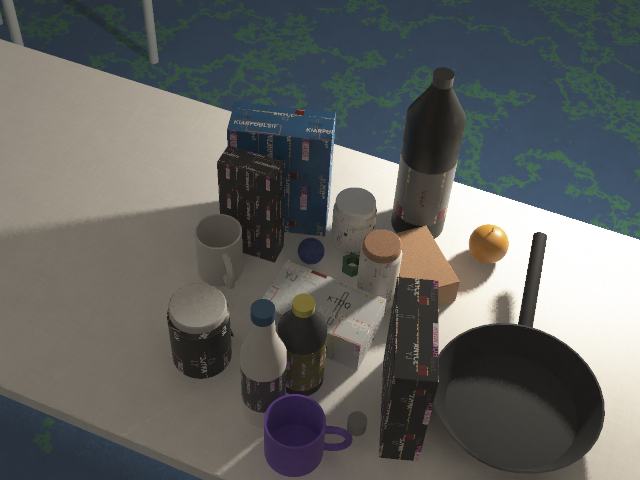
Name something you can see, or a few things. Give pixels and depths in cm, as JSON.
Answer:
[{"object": "bottle", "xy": [262, 364], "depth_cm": 114.4}]

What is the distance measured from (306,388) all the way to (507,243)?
409 millimetres

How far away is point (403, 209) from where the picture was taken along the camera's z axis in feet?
4.765

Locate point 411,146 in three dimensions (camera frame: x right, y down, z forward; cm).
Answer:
(13.6, -13.9, 135.5)

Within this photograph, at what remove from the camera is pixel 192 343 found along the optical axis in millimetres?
1229

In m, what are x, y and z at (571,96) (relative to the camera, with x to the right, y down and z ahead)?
(0.762, -0.435, 2.759)

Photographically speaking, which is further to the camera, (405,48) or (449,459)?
(405,48)

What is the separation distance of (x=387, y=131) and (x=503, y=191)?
382mm

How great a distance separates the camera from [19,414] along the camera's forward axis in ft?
6.443

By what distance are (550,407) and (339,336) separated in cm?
31.5

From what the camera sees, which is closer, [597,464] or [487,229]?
[597,464]

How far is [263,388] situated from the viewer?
1.178 meters

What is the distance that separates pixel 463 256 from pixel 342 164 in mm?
282

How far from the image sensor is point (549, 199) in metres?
2.463

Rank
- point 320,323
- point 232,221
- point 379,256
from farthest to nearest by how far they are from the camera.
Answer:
point 232,221, point 379,256, point 320,323

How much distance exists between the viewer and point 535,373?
4.349 feet

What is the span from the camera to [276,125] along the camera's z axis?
135.0 centimetres

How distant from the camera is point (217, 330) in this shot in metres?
1.230
